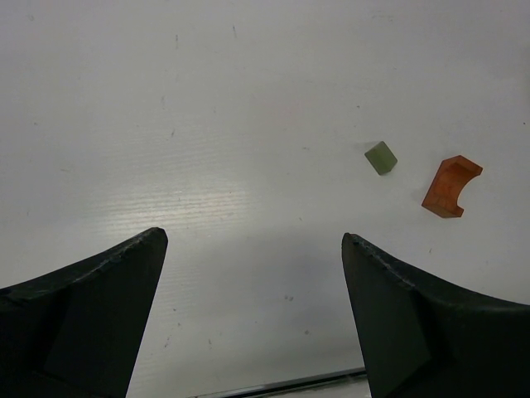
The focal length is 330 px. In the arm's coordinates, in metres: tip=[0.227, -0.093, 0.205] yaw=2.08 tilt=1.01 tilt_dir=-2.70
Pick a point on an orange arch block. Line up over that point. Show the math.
Orange arch block: at (457, 170)
Spot straight below the gripper: (240, 240)
Gap right in the image ≈ 0.231 m
Gap up in the image ≈ 0.077 m
Image right, in the arm's axes = (cos(yaw), sin(yaw)) = (cos(2.08), sin(2.08)) = (-0.487, 0.873)
Image up, in the arm's axes = (-sin(yaw), cos(yaw)) = (-0.873, -0.487)
Move = gap right × image right + gap up × image up = 0.231 × (-0.487, 0.873) + 0.077 × (-0.873, -0.487) = (-0.180, 0.164) m
Target = tip + move = (0.227, -0.093) + (-0.180, 0.164) = (0.047, 0.071) m
Length of the move = √((-0.180)² + 0.164²) = 0.244 m
Lined up before the move (within 0.02 m)? 0.244 ≥ 0.02, so no
